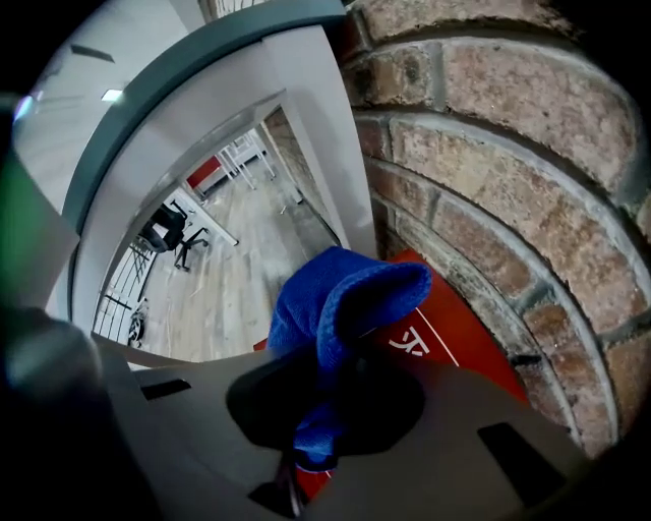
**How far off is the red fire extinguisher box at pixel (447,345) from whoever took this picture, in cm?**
around 8.2 cm

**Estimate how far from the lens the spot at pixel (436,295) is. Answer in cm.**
around 10.1 cm

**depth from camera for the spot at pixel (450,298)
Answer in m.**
around 0.096 m

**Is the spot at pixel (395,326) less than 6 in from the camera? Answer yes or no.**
yes

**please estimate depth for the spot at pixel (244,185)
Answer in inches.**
around 90.7 in

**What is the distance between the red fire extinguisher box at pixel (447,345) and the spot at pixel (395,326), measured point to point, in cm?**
around 4.0 cm

